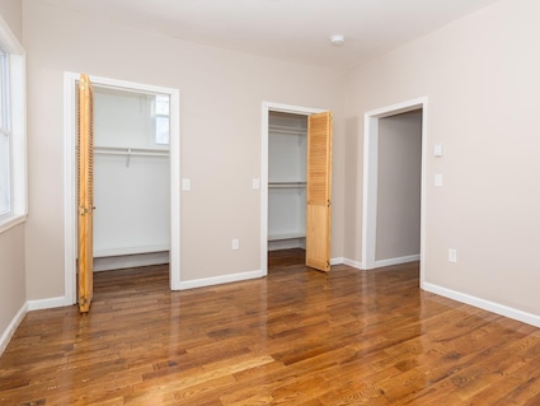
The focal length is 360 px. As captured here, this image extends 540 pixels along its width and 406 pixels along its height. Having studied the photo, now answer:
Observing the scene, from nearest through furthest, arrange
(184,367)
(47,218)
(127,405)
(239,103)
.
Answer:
1. (127,405)
2. (184,367)
3. (47,218)
4. (239,103)

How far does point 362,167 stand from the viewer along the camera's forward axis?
4.51m

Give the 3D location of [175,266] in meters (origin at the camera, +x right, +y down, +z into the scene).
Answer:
(-0.94, 0.65, 3.89)

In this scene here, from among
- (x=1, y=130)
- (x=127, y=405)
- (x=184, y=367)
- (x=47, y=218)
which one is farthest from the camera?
(x=47, y=218)

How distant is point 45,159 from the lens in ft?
11.2

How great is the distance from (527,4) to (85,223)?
3.98 meters

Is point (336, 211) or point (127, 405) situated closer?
point (127, 405)

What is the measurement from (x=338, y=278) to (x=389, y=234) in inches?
41.5

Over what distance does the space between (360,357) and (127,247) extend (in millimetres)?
3512

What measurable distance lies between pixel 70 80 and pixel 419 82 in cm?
332

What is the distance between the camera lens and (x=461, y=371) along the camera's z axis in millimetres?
2035

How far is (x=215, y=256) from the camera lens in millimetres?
4120

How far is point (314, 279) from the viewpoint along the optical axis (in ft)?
13.7

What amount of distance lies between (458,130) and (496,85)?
0.49m

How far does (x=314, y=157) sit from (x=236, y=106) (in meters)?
1.16

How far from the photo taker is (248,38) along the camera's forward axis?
3779 mm

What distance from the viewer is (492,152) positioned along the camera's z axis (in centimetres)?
292

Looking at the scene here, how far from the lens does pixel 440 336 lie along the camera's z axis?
2520mm

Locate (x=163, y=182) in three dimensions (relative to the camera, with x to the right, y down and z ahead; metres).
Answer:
(-1.39, -0.27, 5.09)

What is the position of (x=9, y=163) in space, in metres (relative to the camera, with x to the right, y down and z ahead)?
(-2.02, -0.31, 3.15)

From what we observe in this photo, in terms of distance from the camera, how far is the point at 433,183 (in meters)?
3.49

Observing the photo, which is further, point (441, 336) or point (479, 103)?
point (479, 103)

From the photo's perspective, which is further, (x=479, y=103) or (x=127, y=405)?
(x=479, y=103)
